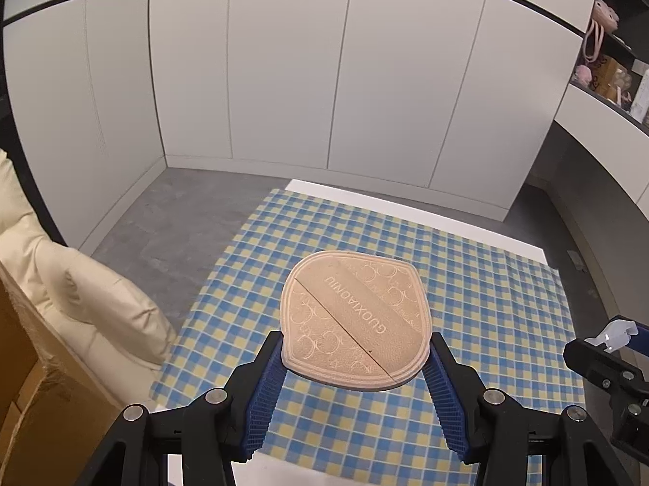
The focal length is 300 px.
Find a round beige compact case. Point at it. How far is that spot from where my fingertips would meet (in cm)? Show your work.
Where the fingertips would meet: at (352, 341), depth ~ 13.1 cm
Round beige compact case: at (356, 326), depth ~ 11.4 cm
Forward = object depth - fingertip depth = 11.4 - 13.1 = -1.7 cm
Right of the fingertips ~ 0.2 cm
Down from the fingertips ~ -1.0 cm
Distance = sqrt(forward**2 + right**2 + down**2) = sqrt((-1.7)**2 + 0.2**2 + (-1.0)**2) = 2.0 cm
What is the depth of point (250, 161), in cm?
130.1
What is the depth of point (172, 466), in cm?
21.5
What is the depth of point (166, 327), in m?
0.312
